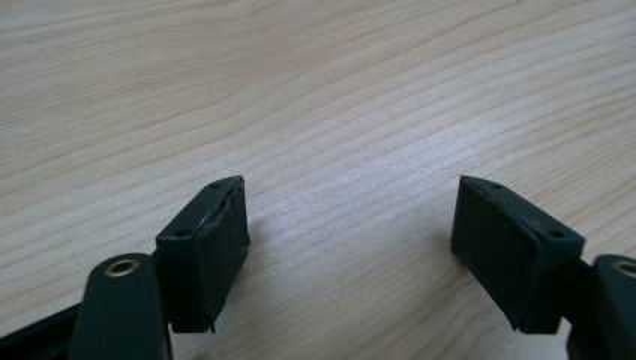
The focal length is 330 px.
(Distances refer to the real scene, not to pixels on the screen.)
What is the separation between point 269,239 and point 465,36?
13.3 cm

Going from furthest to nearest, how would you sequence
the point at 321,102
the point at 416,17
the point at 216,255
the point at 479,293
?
1. the point at 416,17
2. the point at 321,102
3. the point at 479,293
4. the point at 216,255

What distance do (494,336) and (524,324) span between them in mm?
33

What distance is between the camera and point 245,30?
15.9 cm

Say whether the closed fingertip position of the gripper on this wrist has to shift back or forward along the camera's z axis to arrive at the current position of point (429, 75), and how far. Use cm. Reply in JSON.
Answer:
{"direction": "forward", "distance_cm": 2.9}

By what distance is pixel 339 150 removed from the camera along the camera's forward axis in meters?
0.124

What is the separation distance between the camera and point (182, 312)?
6.9 cm

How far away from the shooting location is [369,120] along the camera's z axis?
0.131 m

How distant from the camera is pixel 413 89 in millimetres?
139

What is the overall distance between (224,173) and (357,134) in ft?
0.174

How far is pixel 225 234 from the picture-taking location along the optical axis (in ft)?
0.258

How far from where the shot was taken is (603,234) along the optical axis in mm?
107

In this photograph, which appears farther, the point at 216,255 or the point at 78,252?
the point at 78,252

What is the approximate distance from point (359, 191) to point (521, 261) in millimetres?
59

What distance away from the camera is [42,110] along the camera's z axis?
0.135 m

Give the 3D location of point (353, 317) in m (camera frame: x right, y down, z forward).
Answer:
(0.010, 0.040, 0.095)

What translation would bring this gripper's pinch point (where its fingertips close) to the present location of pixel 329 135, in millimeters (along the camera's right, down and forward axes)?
(-5, -25, 14)

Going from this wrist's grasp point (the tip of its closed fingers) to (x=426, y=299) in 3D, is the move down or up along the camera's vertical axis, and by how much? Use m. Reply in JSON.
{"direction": "down", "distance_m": 0.028}

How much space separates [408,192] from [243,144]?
0.064m

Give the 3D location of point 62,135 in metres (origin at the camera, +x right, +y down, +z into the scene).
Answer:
(-0.102, -0.018, 0.128)

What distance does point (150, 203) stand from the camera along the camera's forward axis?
0.114 m

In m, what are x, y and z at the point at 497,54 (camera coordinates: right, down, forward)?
(0.083, -0.058, 0.149)

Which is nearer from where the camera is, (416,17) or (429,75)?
(429,75)

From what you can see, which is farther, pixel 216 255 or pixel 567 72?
pixel 567 72

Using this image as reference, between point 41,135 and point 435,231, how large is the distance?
0.507ft

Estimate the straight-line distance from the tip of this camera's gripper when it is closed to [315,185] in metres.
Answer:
0.012

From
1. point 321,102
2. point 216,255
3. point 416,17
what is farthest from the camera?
point 416,17
